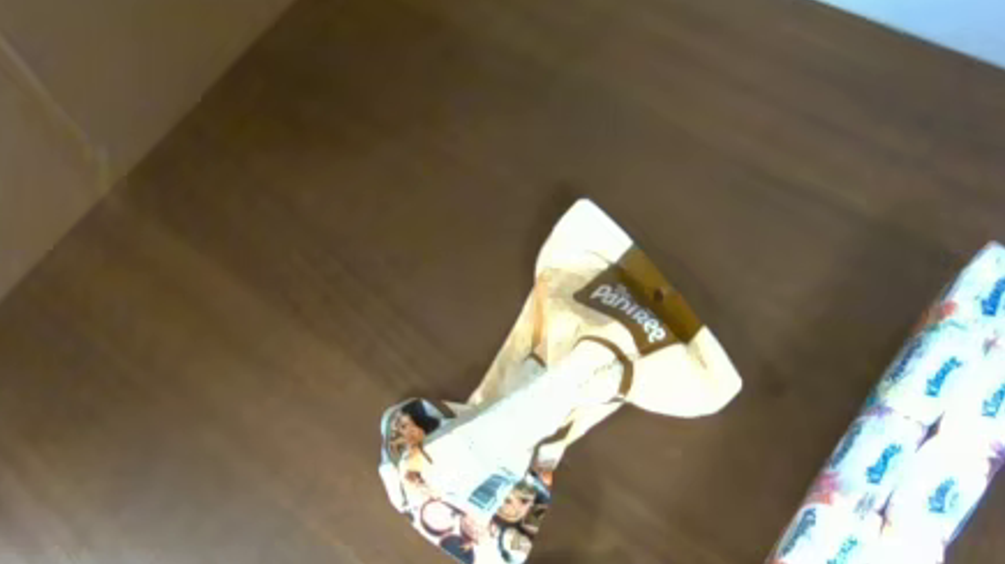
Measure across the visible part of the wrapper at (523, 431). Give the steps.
Real size: about 20.9 cm
Endpoints: (421, 534), (669, 286)
Apparent size = sqrt((669 - 421)^2 + (534 - 286)^2) = 351 px
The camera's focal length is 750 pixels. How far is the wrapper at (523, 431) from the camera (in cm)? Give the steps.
Depth = focal length * real size / apparent size = 750 * 20.9 / 351 = 44.7 cm
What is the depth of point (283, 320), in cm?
52.2
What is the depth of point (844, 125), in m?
0.51
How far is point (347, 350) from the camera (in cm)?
50.5
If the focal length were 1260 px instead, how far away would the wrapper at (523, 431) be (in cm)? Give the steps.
Depth = focal length * real size / apparent size = 1260 * 20.9 / 351 = 75.0 cm
